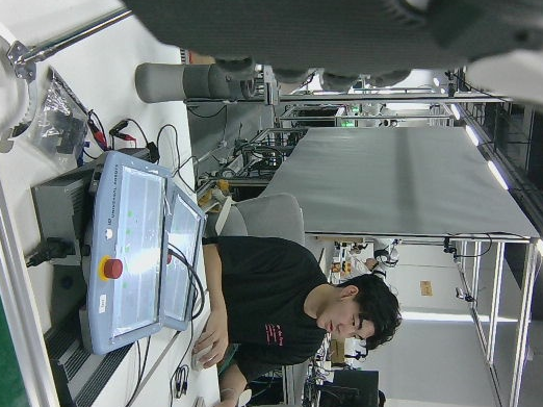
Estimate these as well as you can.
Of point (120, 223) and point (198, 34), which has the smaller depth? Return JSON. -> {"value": "point (198, 34)"}
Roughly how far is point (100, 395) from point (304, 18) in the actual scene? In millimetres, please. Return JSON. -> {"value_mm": 866}
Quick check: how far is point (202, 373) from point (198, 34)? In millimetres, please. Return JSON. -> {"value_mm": 1329}
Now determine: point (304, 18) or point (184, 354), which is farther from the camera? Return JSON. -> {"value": "point (184, 354)"}
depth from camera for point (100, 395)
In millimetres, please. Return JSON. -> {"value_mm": 824}
